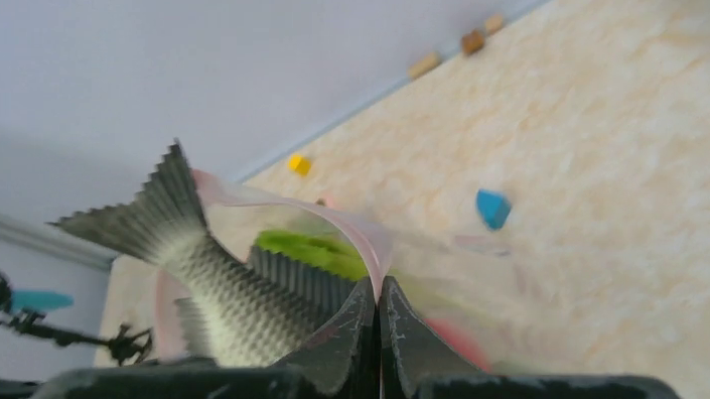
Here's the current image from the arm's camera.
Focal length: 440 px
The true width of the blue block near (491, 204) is 4 cm.
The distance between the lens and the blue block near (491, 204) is 47 cm.
